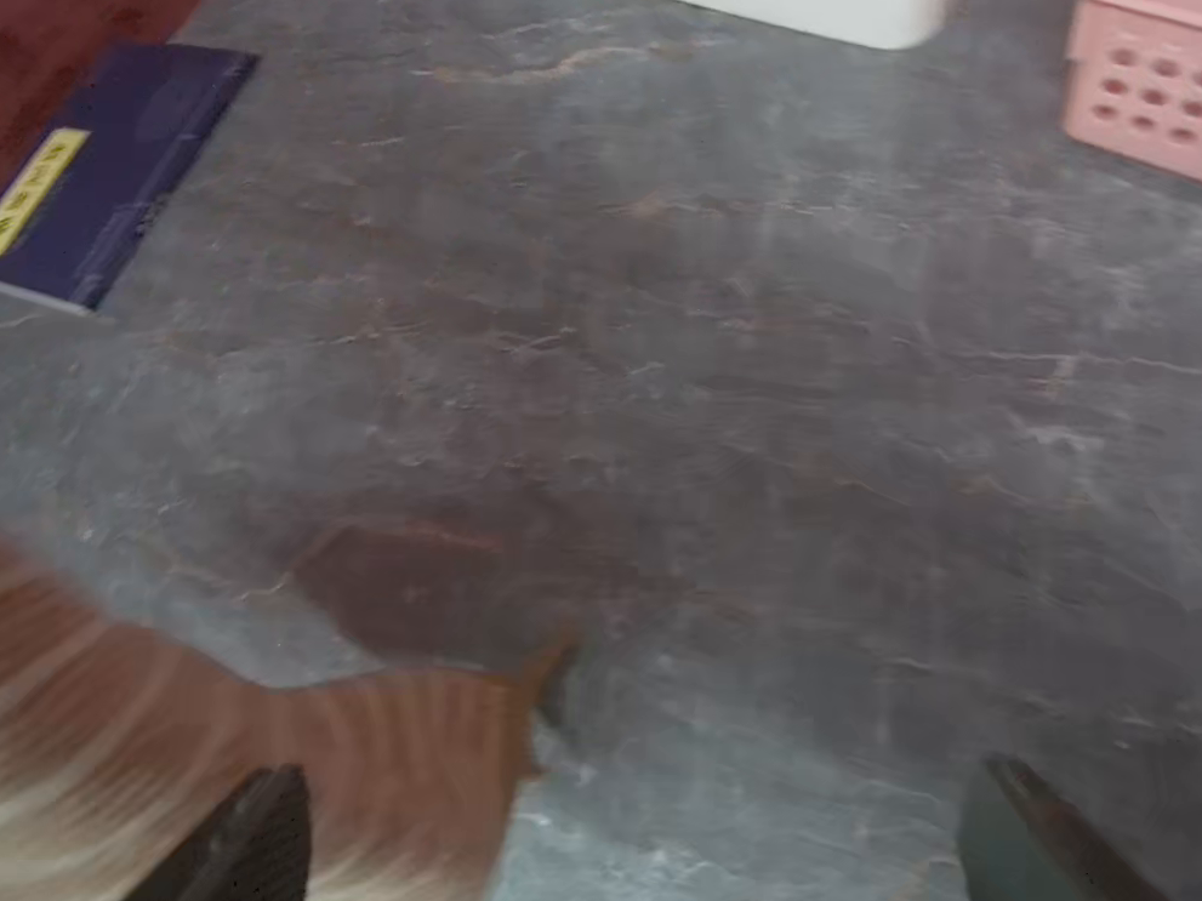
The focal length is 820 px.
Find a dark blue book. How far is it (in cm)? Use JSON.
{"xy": [60, 231], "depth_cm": 49.1}
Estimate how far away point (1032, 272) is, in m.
0.344
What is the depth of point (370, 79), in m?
0.504
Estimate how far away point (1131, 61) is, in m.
0.316
